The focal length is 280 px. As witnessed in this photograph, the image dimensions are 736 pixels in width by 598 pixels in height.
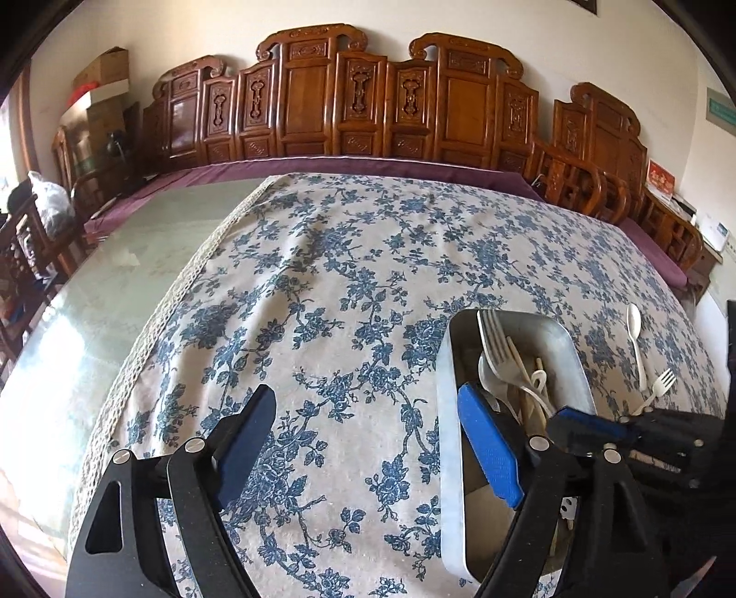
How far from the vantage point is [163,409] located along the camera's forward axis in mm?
198

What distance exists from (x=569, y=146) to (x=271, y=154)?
1.442 metres

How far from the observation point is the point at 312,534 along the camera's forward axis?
0.483ft

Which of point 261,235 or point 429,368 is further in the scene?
point 261,235

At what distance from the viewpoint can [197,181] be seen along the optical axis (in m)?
0.948

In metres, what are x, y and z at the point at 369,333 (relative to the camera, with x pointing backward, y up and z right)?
(-0.276, -0.020, 0.002)

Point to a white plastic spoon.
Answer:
(635, 336)

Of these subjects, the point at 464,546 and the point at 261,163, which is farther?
the point at 261,163

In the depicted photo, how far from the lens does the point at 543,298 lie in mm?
323

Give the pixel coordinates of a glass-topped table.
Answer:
[115, 285]

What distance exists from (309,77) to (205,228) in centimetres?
102.2

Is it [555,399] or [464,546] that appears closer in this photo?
[464,546]

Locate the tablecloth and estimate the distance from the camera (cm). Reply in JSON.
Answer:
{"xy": [345, 285], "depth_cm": 32.3}

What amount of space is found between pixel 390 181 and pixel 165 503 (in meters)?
0.643

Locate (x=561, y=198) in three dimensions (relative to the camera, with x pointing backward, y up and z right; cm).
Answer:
(-79.6, 42.3, 71.3)

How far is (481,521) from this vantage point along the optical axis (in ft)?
0.454

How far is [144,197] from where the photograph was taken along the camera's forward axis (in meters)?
0.891

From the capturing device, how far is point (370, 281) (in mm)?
330

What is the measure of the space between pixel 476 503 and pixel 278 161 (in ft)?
4.239

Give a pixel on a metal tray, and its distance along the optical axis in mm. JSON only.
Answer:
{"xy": [446, 414], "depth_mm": 189}

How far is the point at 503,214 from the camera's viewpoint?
1.607 feet
